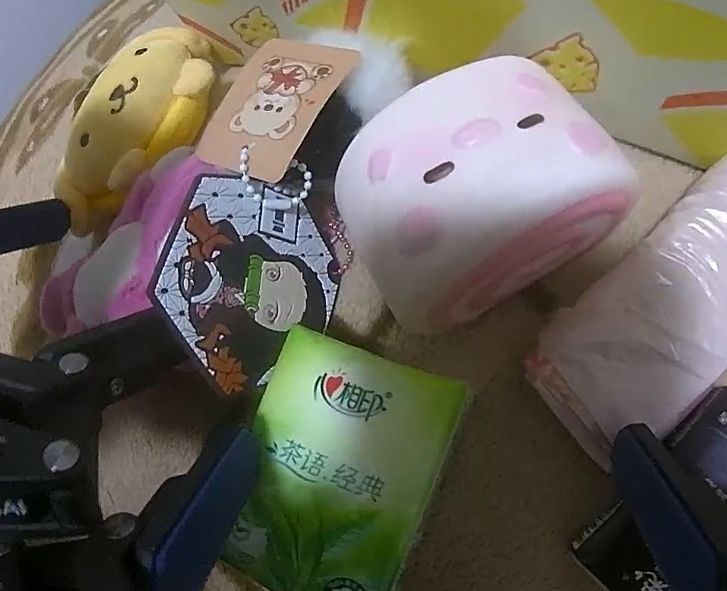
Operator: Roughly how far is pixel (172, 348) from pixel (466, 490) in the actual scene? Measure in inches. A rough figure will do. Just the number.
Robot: 4
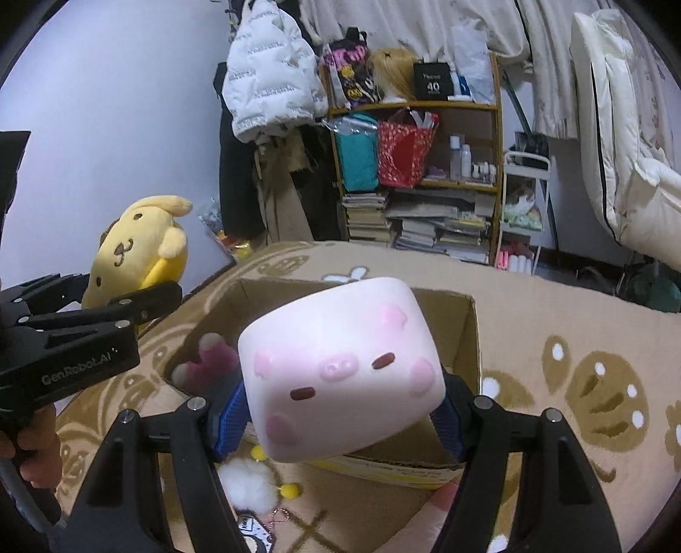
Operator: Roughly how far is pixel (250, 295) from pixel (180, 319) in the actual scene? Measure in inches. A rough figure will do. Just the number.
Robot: 11
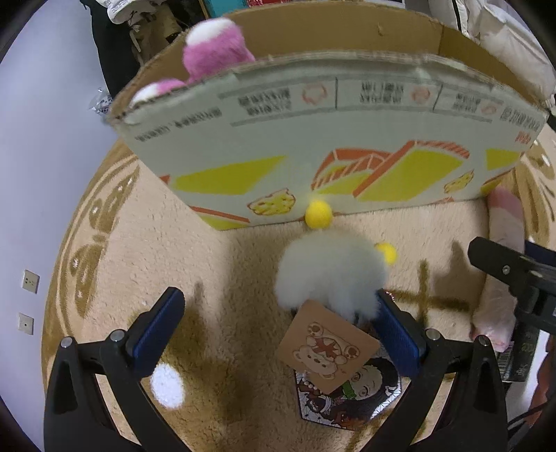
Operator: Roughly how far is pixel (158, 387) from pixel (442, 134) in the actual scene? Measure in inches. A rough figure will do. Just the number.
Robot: 9
